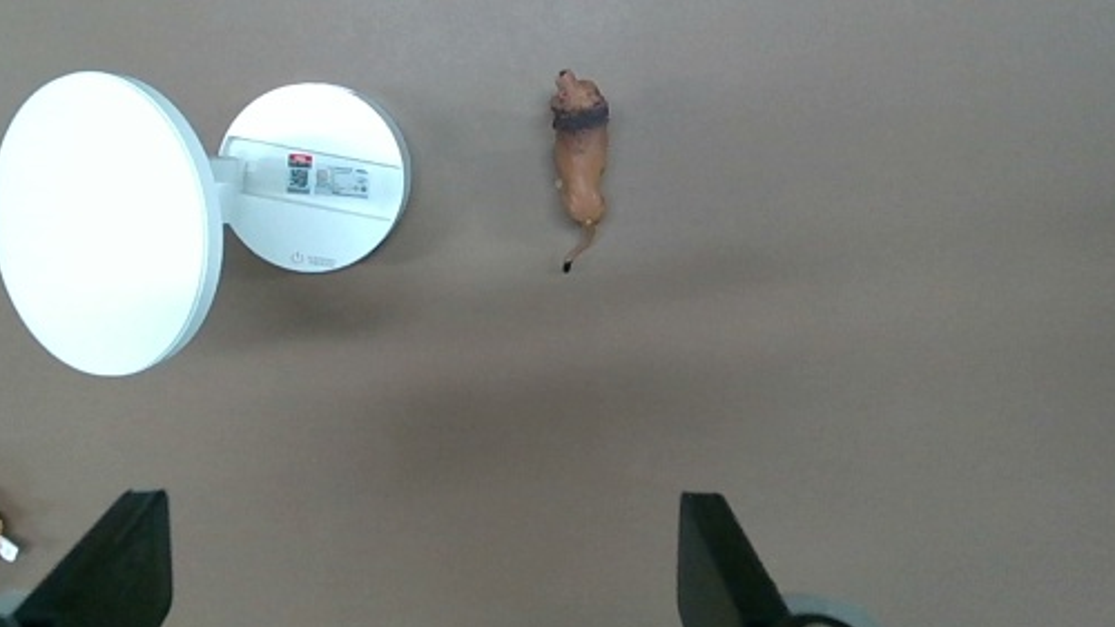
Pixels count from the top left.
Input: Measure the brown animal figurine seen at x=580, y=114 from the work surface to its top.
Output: Approximately 67 millimetres
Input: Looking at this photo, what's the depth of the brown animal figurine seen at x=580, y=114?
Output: Approximately 498 millimetres
